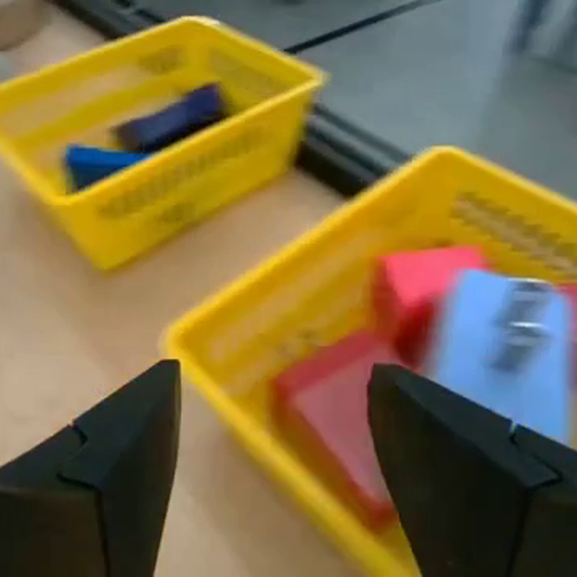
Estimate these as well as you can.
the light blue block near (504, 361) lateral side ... right
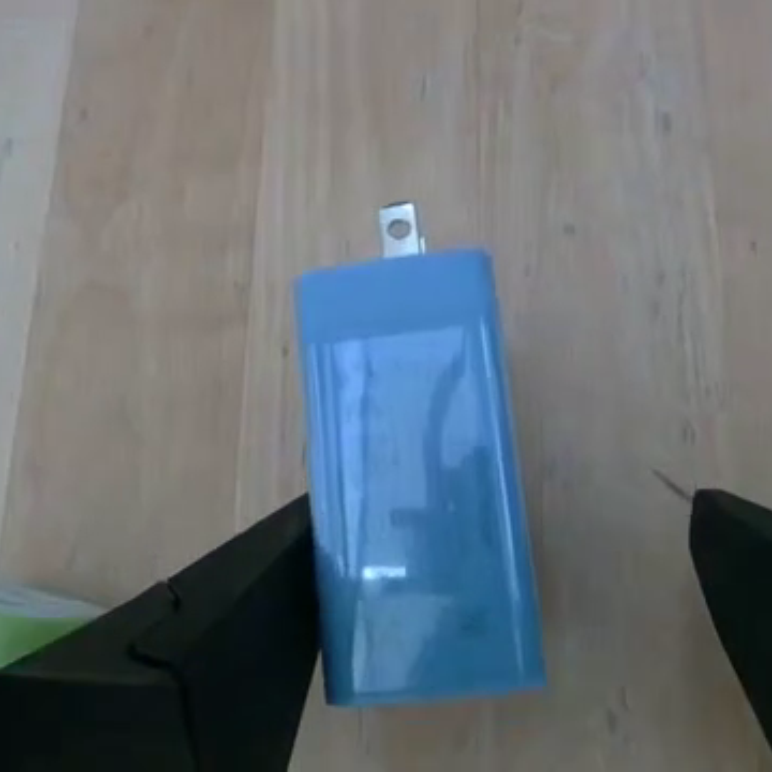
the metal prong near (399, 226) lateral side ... left
